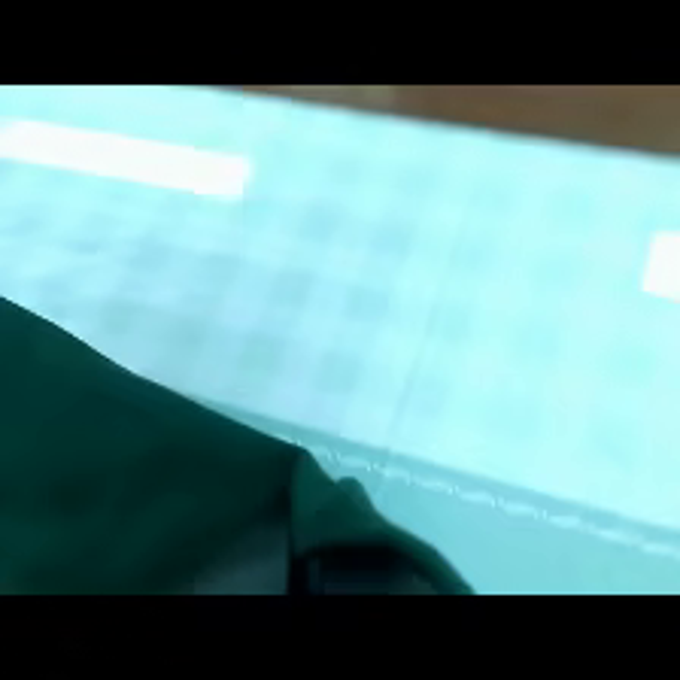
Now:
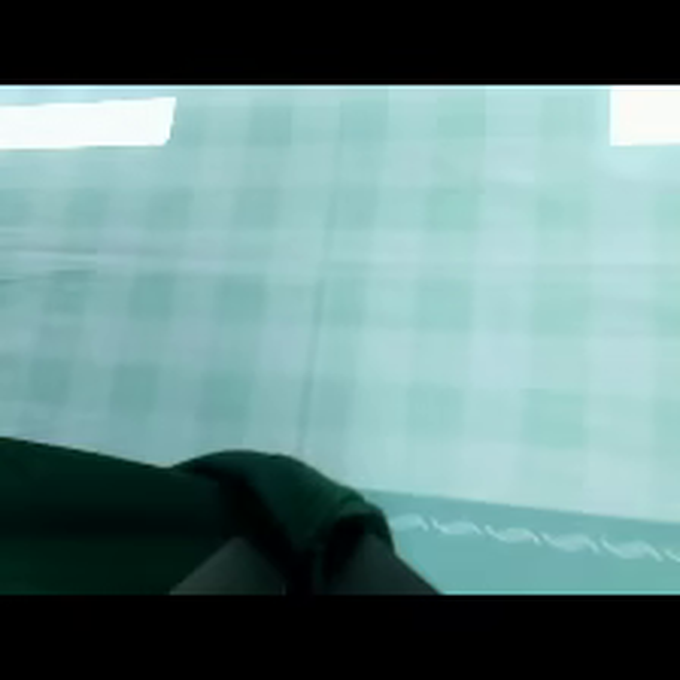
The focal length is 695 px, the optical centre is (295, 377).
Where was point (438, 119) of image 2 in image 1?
[559, 198]
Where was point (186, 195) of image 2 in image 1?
[340, 210]
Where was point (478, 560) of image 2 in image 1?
[536, 539]
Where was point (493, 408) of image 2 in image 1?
[568, 424]
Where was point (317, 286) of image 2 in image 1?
[437, 302]
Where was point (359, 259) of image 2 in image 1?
[476, 289]
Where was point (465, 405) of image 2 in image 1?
[546, 417]
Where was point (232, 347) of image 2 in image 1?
[356, 334]
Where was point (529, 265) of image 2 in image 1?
[615, 322]
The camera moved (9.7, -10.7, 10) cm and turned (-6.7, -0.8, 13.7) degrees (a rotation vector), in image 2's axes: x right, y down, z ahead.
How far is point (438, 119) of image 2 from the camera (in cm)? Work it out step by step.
Match in image 1: (559, 198)
Lens distortion: small
Without the rotation = (559, 198) rotated by (6.7, 0.8, -13.7) degrees = (519, 45)
Disparity in x = 519 - 438 = 81 px
Pixels from centre = 519 - 295 = 224 px
Depth = (focal length * move right - pixels from centre * move ahead) / disparity = (695 * 9.7 - 224 * 10) / 81 = (6741.5 - 2240) / 81 = 4501.5 / 81 = 55.6 cm
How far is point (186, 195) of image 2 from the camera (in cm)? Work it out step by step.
Match in image 1: (340, 210)
Lens distortion: small
Without the rotation = (340, 210) rotated by (6.7, 0.8, -13.7) degrees = (299, 114)
Disparity in x = 299 - 186 = 113 px
Pixels from centre = 299 - 295 = 4 px
Depth = (focal length * move right - pixels from centre * move ahead) / disparity = (695 * 9.7 - 4 * 10) / 113 = (6741.5 - 40) / 113 = 6701.5 / 113 = 59.3 cm
